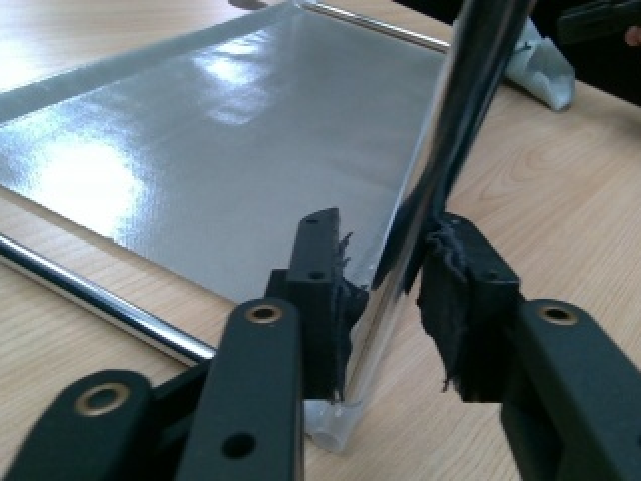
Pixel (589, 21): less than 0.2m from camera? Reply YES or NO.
NO
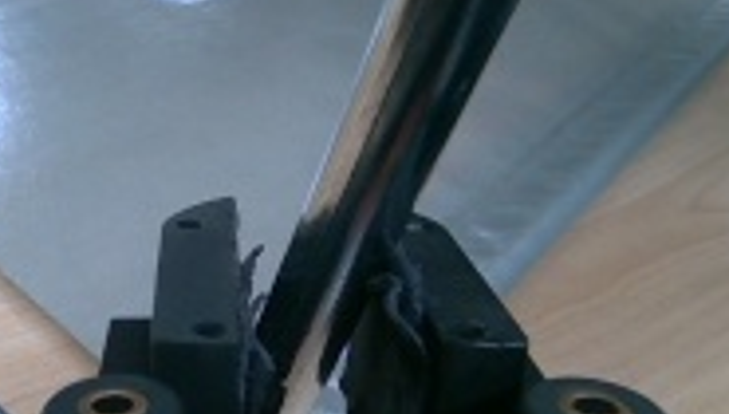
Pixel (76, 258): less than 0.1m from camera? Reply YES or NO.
NO
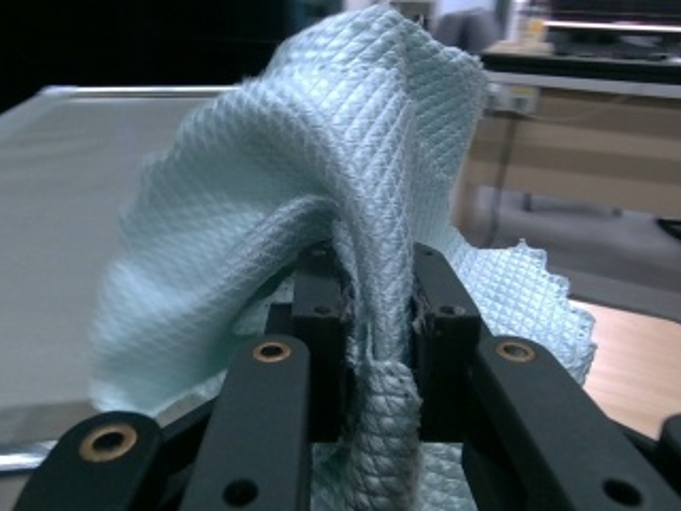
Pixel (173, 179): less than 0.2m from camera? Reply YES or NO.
YES
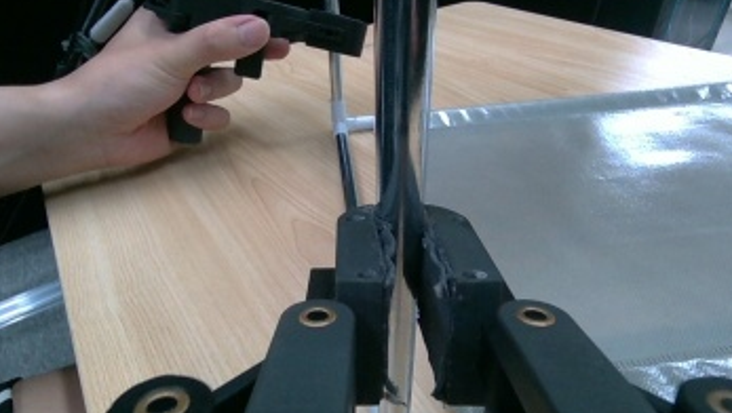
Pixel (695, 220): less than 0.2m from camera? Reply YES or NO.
NO
